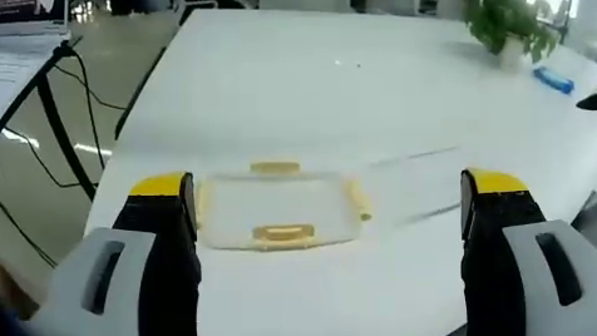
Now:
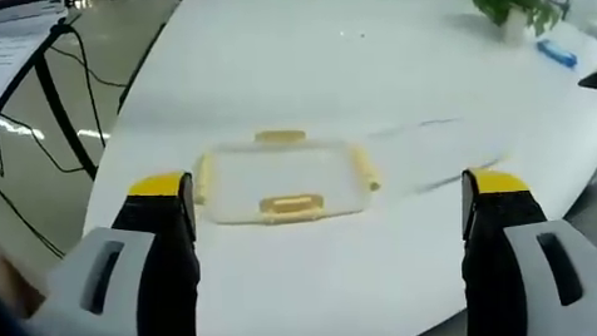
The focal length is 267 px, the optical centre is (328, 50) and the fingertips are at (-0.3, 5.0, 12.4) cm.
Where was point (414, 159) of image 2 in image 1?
[407, 190]
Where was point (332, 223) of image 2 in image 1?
[324, 251]
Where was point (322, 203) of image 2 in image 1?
[313, 233]
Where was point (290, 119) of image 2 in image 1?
[286, 148]
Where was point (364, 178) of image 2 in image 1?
[356, 209]
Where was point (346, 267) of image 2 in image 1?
[336, 293]
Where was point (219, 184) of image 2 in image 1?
[215, 211]
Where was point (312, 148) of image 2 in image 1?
[306, 179]
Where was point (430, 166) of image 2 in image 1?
[424, 196]
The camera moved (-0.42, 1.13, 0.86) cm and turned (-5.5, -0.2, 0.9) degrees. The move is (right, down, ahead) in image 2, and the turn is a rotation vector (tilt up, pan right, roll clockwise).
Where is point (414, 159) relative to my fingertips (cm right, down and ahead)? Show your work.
Match in image 1: (407, 190)
Lens distortion: too large to triangulate
Estimated depth ≈ 30.9 cm
Right of the camera ≈ 11.1 cm
Down from the camera ≈ 14.1 cm
Offset = (right, down, depth) - fingertips = (11.1, 14.1, 30.9) - (-0.3, 5.0, 12.4) = (11.4, 9.1, 18.5) cm
Between the fingers? no
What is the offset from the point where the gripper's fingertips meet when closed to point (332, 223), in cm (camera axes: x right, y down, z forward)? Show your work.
Match in image 1: (324, 251)
Lens distortion: too large to triangulate
Estimated depth ≈ 22.3 cm
Right of the camera ≈ 0.5 cm
Down from the camera ≈ 17.1 cm
Offset = (right, down, depth) - fingertips = (0.5, 17.1, 22.3) - (-0.3, 5.0, 12.4) = (0.8, 12.1, 9.9) cm
Between the fingers? no
